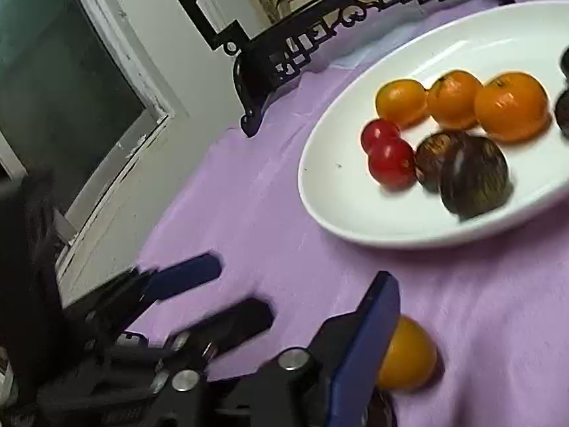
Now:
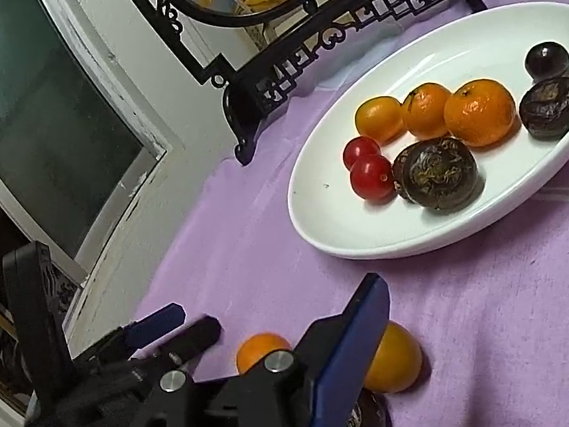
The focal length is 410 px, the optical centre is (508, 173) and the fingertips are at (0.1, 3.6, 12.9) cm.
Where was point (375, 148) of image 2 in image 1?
[395, 132]
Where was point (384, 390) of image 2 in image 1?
[394, 387]
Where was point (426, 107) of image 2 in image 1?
[455, 95]
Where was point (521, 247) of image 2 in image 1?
[548, 249]
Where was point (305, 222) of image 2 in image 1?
[315, 201]
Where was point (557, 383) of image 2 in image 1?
out of view
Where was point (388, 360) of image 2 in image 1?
[400, 356]
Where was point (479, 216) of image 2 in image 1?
[508, 215]
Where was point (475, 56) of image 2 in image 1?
[506, 48]
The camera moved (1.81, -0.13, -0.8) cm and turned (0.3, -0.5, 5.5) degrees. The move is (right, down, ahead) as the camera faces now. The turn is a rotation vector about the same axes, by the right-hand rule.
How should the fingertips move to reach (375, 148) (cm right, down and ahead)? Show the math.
In image 1: (395, 132)
Lens distortion: too large to triangulate
Estimated depth ≈ 27.8 cm
Right of the camera ≈ -9.5 cm
Down from the camera ≈ -1.8 cm
From the fingertips = (right, down, depth) − fingertips = (-9.5, -1.8, 27.8) − (0.1, 3.6, 12.9) = (-9.6, -5.4, 14.9) cm
Between the fingers? no
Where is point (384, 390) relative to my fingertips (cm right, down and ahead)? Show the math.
In image 1: (394, 387)
Lens distortion: too large to triangulate
Estimated depth ≈ 15.8 cm
Right of the camera ≈ -5.5 cm
Down from the camera ≈ 9.6 cm
From the fingertips = (right, down, depth) − fingertips = (-5.5, 9.6, 15.8) − (0.1, 3.6, 12.9) = (-5.6, 6.0, 2.9) cm
Between the fingers? no
